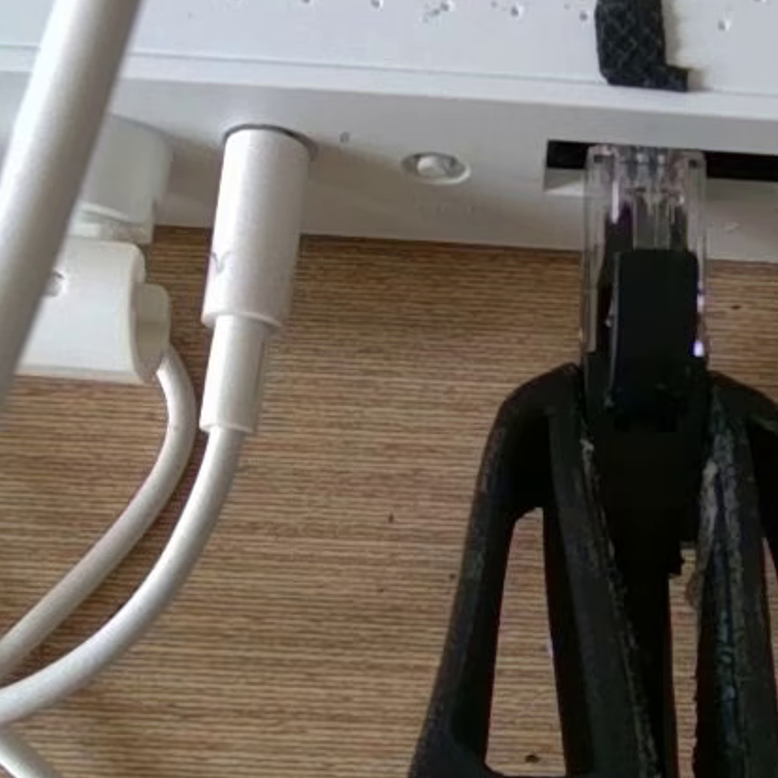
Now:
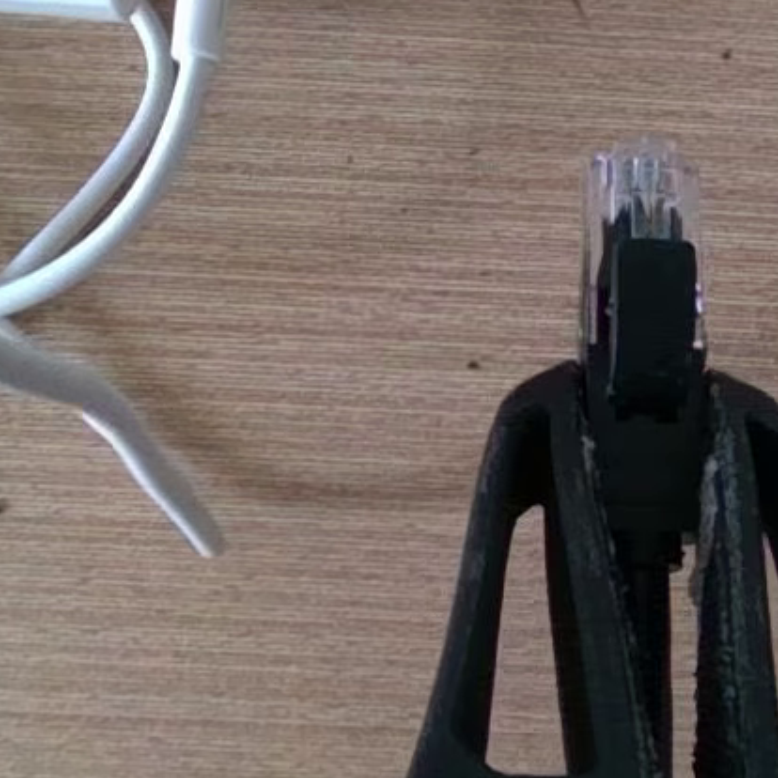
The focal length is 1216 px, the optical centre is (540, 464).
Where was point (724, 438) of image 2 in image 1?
on the gripper
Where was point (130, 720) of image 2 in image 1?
out of view
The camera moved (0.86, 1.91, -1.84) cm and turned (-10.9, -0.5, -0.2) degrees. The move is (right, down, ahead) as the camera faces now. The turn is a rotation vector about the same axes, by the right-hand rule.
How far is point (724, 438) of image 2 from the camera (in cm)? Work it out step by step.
Match in image 1: it moves with the camera, so can't triangulate
Depth ≈ 11.3 cm
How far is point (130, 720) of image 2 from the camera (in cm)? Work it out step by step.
Match in image 1: out of view, so can't triangulate
Depth ≈ 15.1 cm
